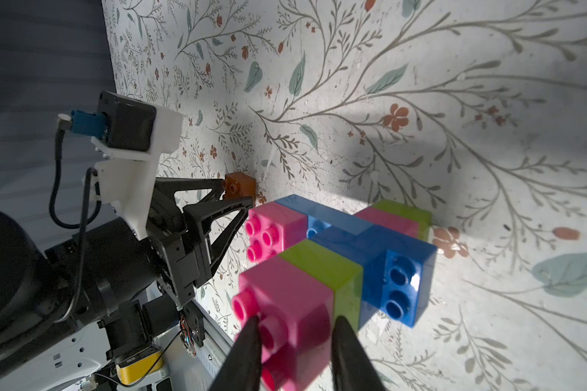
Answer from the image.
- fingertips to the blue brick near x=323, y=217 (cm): 6.3
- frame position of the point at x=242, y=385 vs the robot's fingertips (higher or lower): lower
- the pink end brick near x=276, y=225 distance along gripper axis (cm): 5.5
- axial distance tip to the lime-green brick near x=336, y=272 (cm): 1.4
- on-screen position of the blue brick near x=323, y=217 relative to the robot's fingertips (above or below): above
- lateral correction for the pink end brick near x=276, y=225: left
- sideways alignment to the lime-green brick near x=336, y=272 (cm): 1.3 to the right
